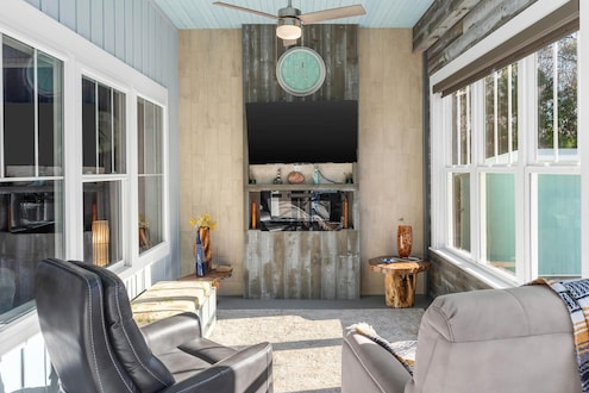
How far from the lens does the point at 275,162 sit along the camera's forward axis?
5327mm

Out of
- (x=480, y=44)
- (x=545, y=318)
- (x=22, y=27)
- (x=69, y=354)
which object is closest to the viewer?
(x=545, y=318)

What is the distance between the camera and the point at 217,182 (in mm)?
5546

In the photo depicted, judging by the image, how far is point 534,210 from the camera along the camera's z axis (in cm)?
310

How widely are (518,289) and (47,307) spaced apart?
1.73 m

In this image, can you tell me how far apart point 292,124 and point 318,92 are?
1.61ft

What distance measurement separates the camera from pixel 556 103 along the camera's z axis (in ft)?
9.18

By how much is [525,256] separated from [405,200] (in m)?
2.39

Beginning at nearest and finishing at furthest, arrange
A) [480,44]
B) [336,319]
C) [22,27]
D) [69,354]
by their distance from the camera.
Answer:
1. [69,354]
2. [22,27]
3. [480,44]
4. [336,319]

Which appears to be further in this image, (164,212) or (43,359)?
(164,212)

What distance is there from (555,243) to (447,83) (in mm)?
2129

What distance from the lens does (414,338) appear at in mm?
3965

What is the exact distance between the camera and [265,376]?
2.25m

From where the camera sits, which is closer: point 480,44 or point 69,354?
point 69,354

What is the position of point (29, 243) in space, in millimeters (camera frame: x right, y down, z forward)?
(-1371, 241, 2498)

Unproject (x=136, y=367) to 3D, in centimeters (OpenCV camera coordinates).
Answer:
(-59, 64, 183)

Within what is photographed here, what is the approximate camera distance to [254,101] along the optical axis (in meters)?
5.34

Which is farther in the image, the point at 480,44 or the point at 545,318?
the point at 480,44

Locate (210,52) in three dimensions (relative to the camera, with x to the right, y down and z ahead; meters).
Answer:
(-0.98, -1.67, 5.48)

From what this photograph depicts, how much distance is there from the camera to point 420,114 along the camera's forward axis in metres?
5.43

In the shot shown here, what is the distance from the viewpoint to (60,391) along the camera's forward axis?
216cm

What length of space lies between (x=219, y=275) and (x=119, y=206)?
57.0 inches

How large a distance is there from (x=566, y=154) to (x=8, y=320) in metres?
3.07
